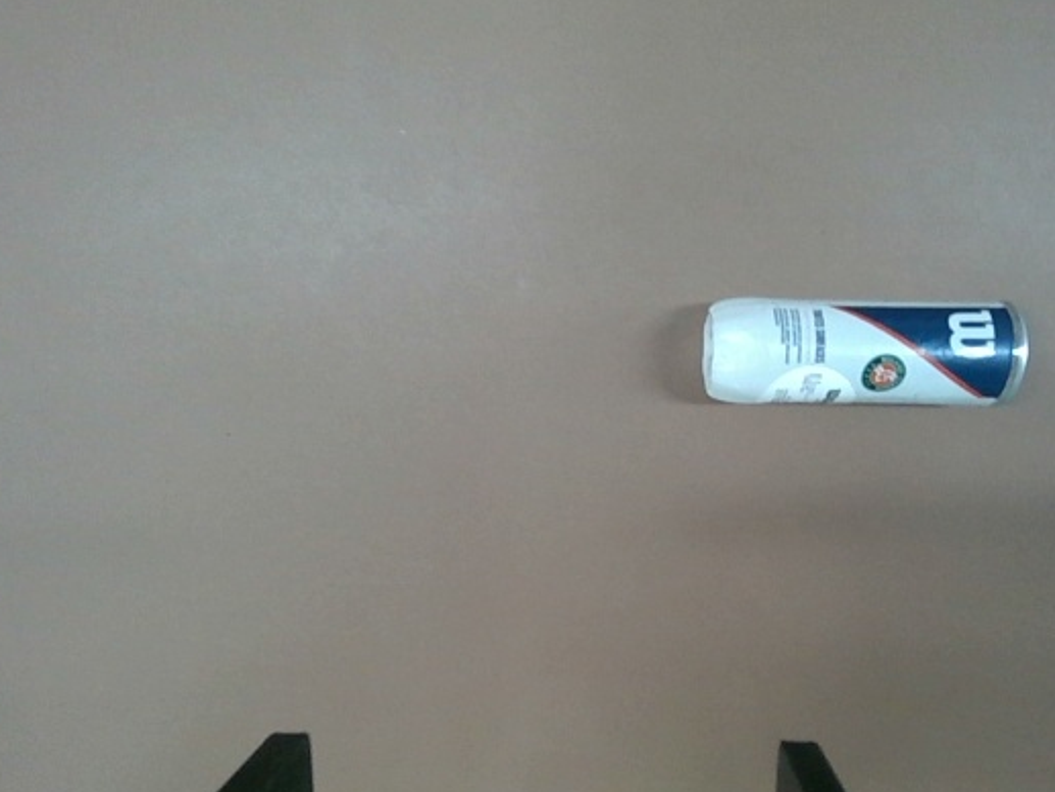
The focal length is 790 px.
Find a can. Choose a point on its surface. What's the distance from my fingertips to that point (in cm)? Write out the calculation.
Where the fingertips would meet: pixel (546, 785), depth ≈ 16.4 cm
Can: pixel (866, 354), depth ≈ 54.0 cm
Ahead = object depth - fingertip depth = 54.0 - 16.4 = 37.6 cm
Right of the fingertips ≈ 19.5 cm
Down from the fingertips ≈ -15.3 cm
Total distance = √(ahead² + right² + down²) = √(37.6² + 19.5² + (-15.3)²) = 45.0 cm
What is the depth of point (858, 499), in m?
0.641
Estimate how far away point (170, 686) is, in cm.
69.0
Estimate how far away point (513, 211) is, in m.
0.588
